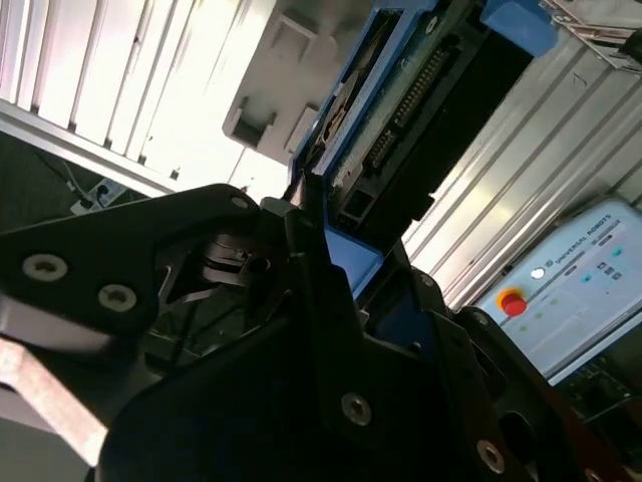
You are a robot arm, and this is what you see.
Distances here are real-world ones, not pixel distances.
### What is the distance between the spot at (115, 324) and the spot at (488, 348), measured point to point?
3.7 in

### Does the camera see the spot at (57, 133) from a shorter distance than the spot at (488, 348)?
No

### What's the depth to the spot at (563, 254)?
19.4 in

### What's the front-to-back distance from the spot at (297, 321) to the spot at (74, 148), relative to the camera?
14.8 in

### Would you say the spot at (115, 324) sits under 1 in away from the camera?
No

